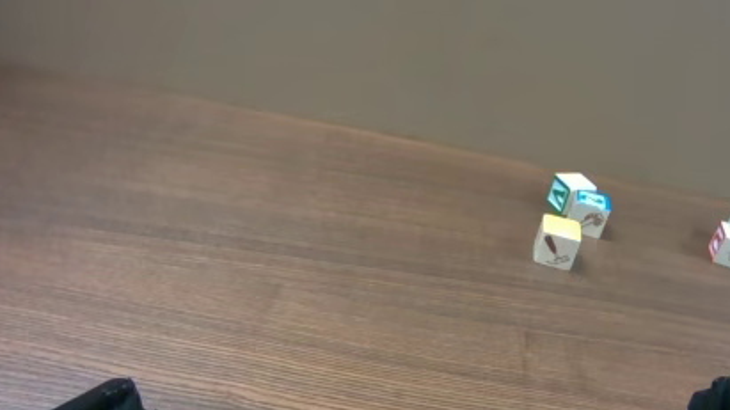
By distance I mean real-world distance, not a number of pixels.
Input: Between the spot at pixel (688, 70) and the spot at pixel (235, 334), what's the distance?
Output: Roughly 49.7 centimetres.
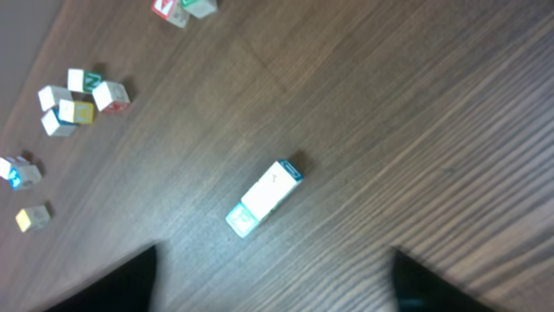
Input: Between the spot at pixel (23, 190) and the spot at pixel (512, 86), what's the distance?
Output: Roughly 71.9 centimetres.
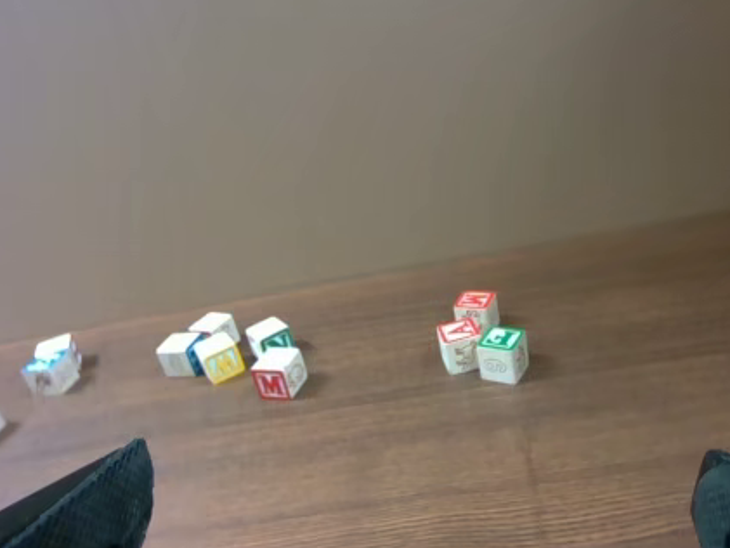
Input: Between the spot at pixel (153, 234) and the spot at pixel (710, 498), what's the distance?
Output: Roughly 63.1 centimetres.
